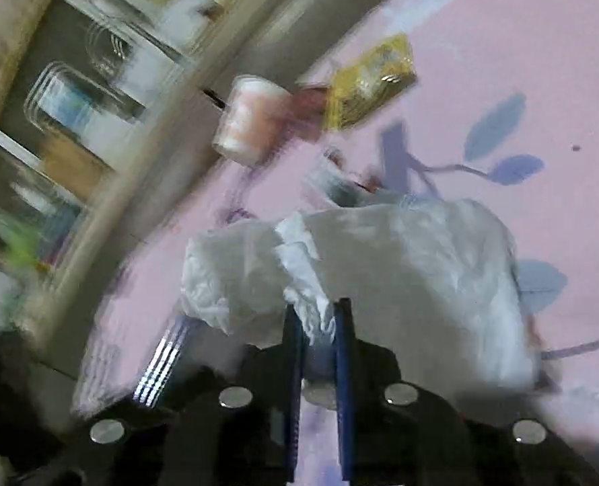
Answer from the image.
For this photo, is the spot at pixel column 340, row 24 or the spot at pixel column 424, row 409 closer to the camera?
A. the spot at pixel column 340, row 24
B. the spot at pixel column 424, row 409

B

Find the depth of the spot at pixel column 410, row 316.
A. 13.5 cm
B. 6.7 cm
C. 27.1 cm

A

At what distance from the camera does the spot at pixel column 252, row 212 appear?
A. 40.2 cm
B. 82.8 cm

A

